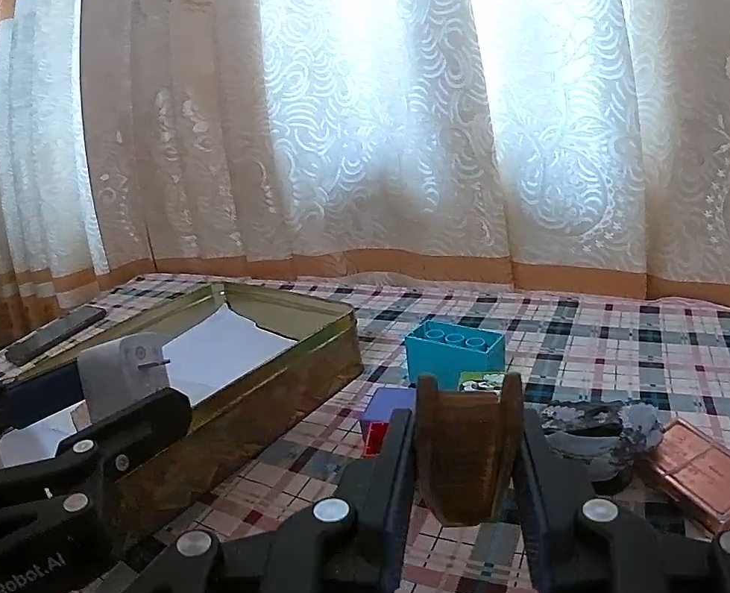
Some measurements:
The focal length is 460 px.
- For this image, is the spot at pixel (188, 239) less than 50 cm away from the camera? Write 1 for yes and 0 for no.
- 0
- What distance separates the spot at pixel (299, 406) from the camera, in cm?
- 30.6 cm
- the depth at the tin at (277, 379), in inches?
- 11.3 in
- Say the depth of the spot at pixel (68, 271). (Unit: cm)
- 79.8 cm
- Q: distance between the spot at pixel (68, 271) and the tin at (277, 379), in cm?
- 76.6 cm
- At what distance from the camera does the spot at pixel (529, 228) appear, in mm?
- 453 mm
